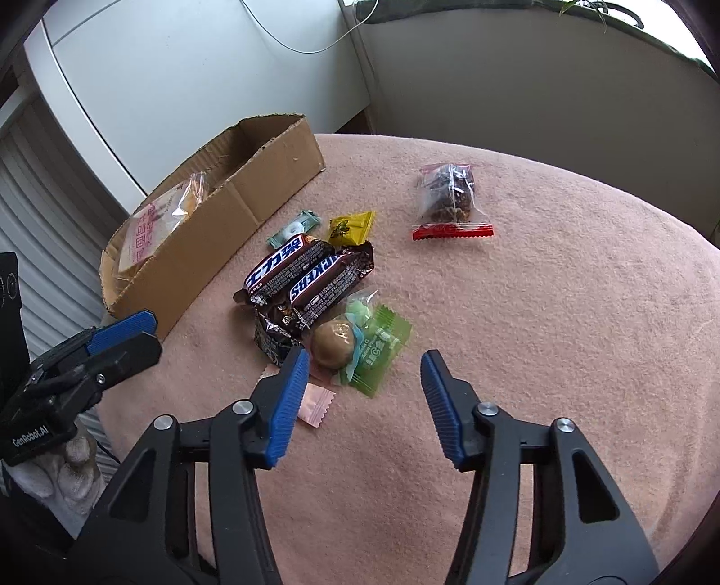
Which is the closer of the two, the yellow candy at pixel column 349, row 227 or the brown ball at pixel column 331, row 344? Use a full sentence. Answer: Measured from the camera, the closer of the yellow candy at pixel column 349, row 227 and the brown ball at pixel column 331, row 344 is the brown ball.
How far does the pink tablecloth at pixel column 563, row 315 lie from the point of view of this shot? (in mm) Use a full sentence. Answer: The range from the camera to the pink tablecloth at pixel column 563, row 315 is 132mm.
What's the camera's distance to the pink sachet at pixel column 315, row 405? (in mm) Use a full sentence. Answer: Looking through the camera, the pink sachet at pixel column 315, row 405 is about 141mm away.
